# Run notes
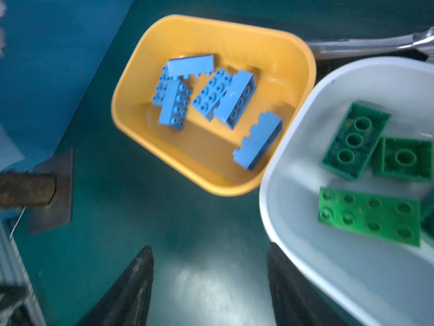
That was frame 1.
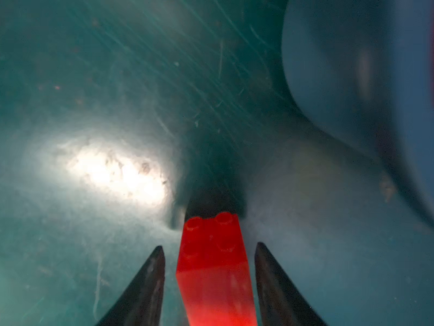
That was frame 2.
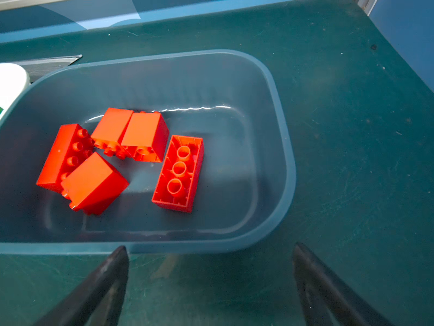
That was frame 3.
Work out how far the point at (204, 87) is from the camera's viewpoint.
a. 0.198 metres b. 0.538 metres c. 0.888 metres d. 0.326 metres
a
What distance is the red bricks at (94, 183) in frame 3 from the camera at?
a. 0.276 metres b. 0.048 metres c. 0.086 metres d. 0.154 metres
d
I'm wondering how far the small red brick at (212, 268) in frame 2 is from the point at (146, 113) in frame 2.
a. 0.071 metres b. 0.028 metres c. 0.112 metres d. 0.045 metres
a
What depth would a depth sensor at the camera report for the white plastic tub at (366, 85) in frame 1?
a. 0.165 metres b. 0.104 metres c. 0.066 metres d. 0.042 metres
a
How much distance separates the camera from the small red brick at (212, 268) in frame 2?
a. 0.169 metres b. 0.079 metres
b
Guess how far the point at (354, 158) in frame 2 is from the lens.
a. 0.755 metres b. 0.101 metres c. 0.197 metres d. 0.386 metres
b
